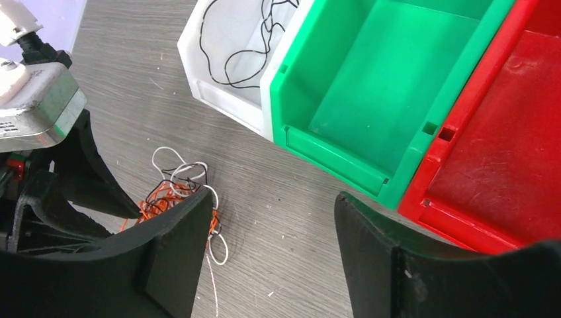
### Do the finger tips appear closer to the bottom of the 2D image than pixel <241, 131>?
Yes.

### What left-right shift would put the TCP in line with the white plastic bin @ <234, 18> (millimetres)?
It comes to 42 mm left.

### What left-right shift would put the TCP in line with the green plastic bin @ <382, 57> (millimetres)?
It comes to 101 mm right.

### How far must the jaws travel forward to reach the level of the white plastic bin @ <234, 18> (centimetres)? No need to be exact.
23 cm more.

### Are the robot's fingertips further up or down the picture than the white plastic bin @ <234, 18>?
In the picture, the robot's fingertips appear further down.

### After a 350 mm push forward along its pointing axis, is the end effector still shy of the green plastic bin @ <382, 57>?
no

